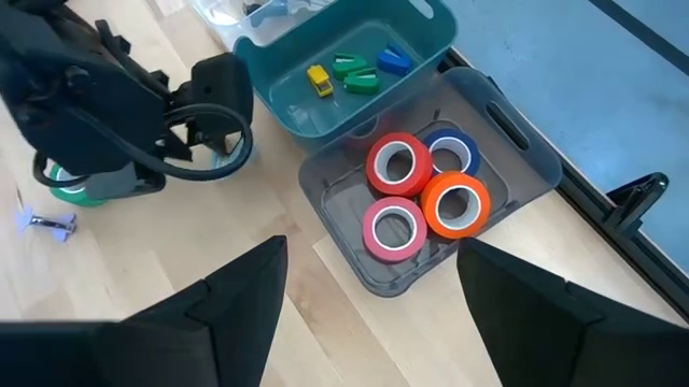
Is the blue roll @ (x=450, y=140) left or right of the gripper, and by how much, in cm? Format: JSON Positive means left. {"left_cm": -9.9}
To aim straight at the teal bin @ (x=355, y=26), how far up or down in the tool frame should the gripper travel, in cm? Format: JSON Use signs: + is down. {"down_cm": -9.6}
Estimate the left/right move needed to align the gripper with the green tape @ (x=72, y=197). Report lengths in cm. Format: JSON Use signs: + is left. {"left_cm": 30.1}
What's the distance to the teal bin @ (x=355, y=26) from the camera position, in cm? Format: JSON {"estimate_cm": 42.9}
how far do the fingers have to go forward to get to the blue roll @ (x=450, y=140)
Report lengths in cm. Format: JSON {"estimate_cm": 26.1}
